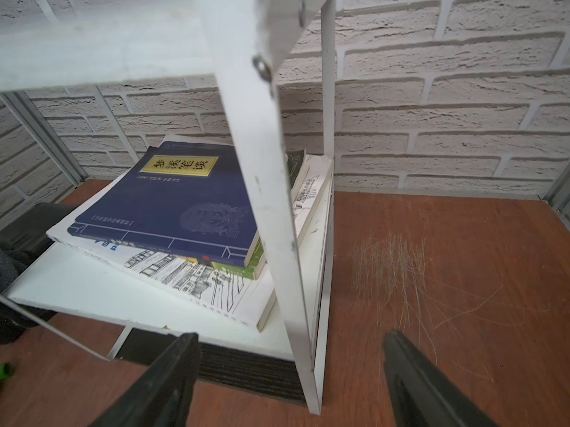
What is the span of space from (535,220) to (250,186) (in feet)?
1.881

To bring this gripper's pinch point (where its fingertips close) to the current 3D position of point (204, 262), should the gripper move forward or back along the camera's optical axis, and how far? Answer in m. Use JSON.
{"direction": "forward", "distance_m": 0.105}

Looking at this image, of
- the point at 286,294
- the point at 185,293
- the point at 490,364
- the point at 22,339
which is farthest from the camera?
the point at 22,339

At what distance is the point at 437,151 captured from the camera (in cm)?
46.1

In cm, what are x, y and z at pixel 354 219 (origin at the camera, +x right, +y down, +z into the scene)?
(13.9, 1.1, 47.4)

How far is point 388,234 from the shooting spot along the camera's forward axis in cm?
43.6

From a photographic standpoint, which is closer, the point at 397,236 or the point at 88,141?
the point at 397,236

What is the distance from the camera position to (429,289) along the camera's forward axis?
35.7 cm

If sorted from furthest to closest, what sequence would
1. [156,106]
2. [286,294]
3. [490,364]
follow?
1. [156,106]
2. [490,364]
3. [286,294]

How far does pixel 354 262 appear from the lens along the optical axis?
41.0 cm

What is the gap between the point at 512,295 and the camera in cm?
33.3

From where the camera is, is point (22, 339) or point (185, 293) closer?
point (185, 293)

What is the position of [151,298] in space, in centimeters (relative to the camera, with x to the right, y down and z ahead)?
(-11.1, 6.6, 20.6)

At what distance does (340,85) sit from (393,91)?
0.094 meters

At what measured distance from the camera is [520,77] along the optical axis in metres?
0.358

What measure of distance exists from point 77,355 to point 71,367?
15 mm

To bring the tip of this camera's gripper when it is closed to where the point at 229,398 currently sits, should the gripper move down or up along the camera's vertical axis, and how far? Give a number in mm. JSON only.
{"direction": "down", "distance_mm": 169}

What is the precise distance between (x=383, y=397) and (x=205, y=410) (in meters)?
0.217

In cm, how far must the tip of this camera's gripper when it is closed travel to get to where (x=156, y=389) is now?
4.8

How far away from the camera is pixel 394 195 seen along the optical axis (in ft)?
1.638

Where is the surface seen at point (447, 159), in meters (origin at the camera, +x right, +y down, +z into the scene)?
(0.326, -0.101, 0.465)

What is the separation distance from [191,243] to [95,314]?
0.323 feet

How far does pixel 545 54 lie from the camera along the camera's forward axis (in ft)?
1.099

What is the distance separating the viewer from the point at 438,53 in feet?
1.197

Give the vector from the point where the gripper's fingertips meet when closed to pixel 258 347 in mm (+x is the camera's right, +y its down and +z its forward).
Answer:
(-22, 38, 75)

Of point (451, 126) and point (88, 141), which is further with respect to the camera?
point (88, 141)

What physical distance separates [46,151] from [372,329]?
85.4 centimetres
